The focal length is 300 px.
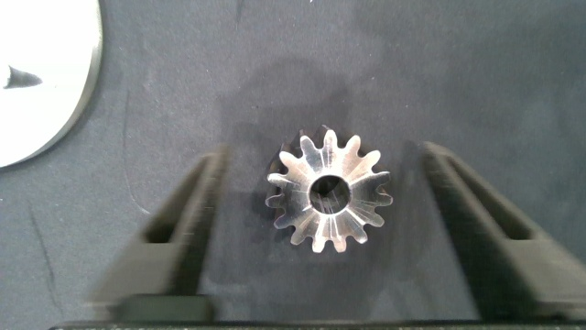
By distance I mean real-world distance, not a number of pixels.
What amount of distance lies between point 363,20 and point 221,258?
0.432 feet

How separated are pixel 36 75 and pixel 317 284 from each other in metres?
0.16

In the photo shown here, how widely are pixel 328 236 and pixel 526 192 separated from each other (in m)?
0.11

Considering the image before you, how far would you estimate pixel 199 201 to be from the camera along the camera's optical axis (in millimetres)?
89

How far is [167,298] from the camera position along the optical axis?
0.06m

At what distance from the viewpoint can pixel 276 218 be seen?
0.12m

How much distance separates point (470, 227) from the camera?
0.09 metres

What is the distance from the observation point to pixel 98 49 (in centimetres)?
12.8

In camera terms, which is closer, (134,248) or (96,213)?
(134,248)

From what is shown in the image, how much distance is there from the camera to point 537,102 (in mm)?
137

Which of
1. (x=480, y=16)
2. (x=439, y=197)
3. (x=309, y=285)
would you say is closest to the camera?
(x=439, y=197)

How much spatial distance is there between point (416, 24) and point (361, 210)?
8.5 centimetres

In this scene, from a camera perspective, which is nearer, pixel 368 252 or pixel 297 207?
pixel 297 207

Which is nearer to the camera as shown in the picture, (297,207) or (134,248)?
(134,248)

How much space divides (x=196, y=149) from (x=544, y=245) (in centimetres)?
13.1

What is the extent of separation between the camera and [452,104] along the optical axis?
137 mm

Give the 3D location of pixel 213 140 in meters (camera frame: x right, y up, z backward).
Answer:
(-0.039, 0.012, -0.139)

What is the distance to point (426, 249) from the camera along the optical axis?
5.95 inches

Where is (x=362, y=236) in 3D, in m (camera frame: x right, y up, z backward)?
(0.025, -0.028, -0.117)

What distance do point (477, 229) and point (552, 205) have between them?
0.320 feet

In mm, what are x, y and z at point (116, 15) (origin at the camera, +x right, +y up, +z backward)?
(-79, 66, -128)

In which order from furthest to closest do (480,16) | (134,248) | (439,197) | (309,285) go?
(309,285), (480,16), (439,197), (134,248)

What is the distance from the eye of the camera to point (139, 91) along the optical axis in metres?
0.14
